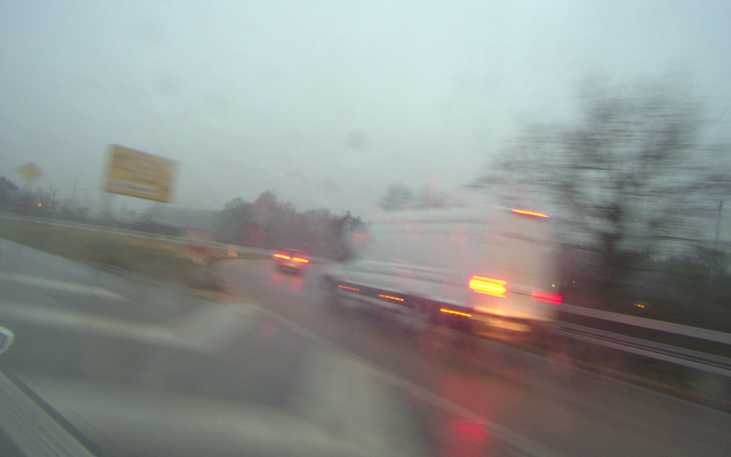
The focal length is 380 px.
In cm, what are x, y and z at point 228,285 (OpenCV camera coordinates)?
(-390, 126, 1057)

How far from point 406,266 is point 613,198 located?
33.2 feet

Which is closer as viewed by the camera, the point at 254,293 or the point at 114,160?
the point at 254,293

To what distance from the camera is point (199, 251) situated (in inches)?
376

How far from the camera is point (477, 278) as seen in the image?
675 cm

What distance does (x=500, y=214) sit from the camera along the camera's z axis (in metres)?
6.66

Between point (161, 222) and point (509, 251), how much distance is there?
792 centimetres

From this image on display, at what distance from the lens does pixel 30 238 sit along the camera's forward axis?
14467 millimetres

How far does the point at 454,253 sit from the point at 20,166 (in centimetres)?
1649

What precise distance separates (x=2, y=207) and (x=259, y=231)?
11.2 meters

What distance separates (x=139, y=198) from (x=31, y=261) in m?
4.64

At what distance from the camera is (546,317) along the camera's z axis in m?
6.77

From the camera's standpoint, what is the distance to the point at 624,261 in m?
15.5

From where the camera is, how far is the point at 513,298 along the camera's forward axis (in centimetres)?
637

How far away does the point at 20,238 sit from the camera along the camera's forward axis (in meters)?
14.3

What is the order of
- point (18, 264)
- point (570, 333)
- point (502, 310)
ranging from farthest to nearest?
1. point (18, 264)
2. point (570, 333)
3. point (502, 310)

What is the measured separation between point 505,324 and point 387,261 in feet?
11.3

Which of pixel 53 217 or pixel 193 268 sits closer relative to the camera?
pixel 193 268

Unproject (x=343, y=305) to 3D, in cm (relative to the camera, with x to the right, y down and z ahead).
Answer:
(-63, 171, 1004)

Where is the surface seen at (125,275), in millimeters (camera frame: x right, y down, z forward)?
(-6130, 885, 9519)

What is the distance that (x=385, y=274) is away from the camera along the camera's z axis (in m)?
8.93

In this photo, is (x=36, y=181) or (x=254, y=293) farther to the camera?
(x=36, y=181)

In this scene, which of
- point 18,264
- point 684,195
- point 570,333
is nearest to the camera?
point 570,333
